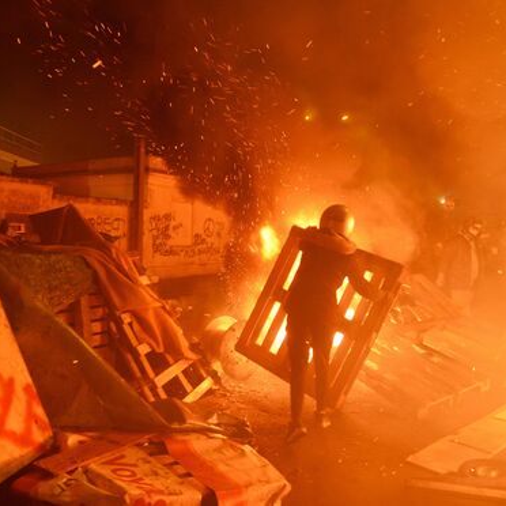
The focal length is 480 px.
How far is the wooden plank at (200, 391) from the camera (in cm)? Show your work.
Edge pixels: (184, 403), (213, 380)
Physical span ~ 40.2 cm
Span in pixels = sqrt((213 - 184)**2 + (403 - 380)**2) = 37 px
Distance = focal length * physical span / span in pixels = 480 * 40.2 / 37 = 521.5 cm
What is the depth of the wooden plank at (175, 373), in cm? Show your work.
Edge pixels: (154, 382), (193, 362)
Physical span ~ 46.1 cm
Span in pixels = sqrt((193 - 154)**2 + (382 - 362)**2) = 44 px
Distance = focal length * physical span / span in pixels = 480 * 46.1 / 44 = 502.9 cm
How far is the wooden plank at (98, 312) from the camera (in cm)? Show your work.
Edge pixels: (85, 312), (108, 312)
Physical span ~ 22.8 cm
Span in pixels = 108 - 85 = 23 px
Distance = focal length * physical span / span in pixels = 480 * 22.8 / 23 = 475.8 cm
